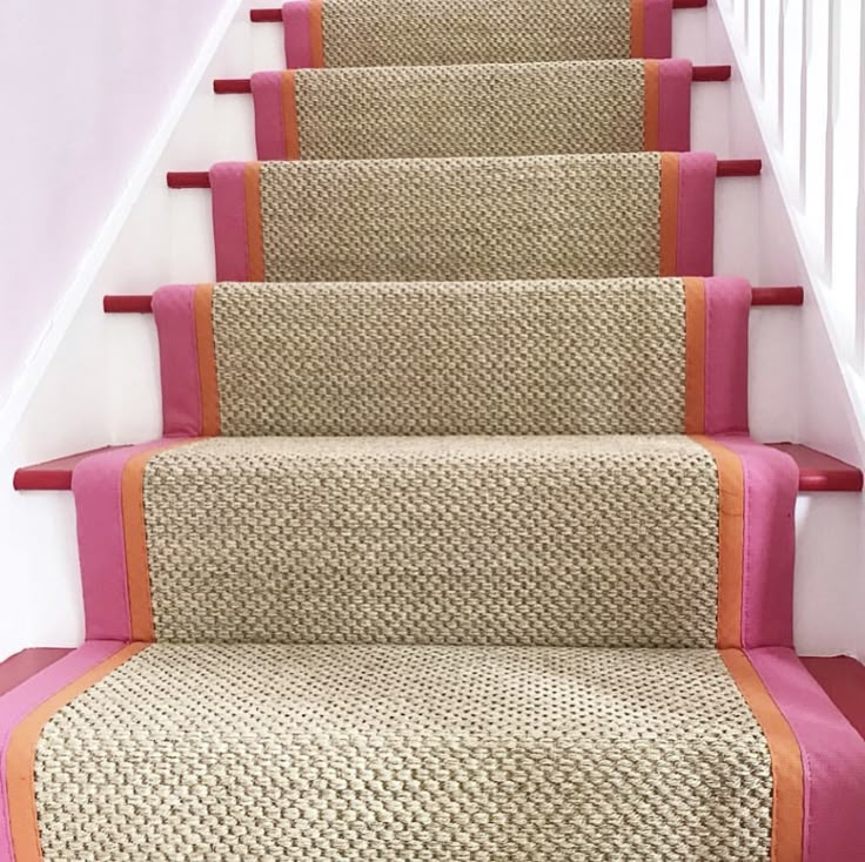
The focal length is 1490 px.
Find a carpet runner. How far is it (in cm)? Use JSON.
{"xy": [464, 220], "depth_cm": 202.7}
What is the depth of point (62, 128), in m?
1.823
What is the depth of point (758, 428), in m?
1.806
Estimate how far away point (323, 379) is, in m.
1.835
